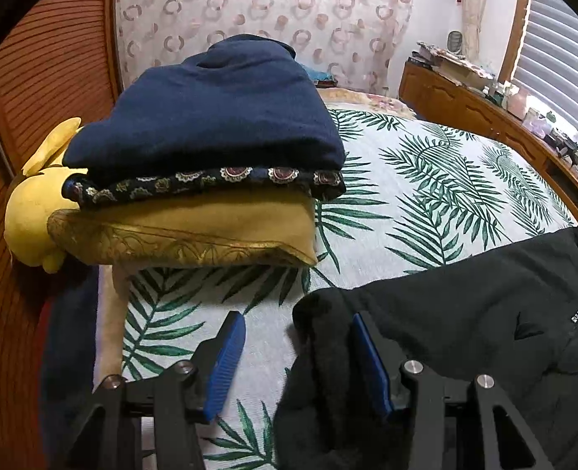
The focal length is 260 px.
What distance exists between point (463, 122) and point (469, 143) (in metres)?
1.44

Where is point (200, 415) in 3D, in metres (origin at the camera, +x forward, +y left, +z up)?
(0.055, 0.026, -0.049)

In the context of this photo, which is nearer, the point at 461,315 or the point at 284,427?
the point at 284,427

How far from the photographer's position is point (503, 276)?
14.5 centimetres

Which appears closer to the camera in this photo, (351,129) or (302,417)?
(302,417)

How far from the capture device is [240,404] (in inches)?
3.80

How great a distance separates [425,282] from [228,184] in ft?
0.41

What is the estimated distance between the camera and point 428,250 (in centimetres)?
16.9

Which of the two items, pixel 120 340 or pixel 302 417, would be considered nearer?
pixel 302 417

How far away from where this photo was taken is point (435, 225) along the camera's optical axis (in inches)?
7.43

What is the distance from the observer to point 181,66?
0.20 meters

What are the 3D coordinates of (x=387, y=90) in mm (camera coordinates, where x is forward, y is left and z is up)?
(1881, -846, 1298)

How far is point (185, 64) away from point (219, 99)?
0.15 metres

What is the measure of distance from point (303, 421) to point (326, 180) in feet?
0.38

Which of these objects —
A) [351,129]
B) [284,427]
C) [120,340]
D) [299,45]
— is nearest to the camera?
[284,427]

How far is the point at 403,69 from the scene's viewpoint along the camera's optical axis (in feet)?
5.85

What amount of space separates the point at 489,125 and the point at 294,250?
5.662 ft

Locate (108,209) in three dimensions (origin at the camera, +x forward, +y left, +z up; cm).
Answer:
(11.6, 10.1, 1.6)

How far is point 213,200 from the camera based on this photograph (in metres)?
0.12

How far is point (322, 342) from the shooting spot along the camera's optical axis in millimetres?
108

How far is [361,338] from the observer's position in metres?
0.09

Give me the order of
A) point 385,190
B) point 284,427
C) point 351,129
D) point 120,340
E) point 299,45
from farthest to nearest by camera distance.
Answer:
point 299,45 > point 351,129 > point 385,190 > point 120,340 > point 284,427

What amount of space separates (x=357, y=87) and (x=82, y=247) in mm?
2238
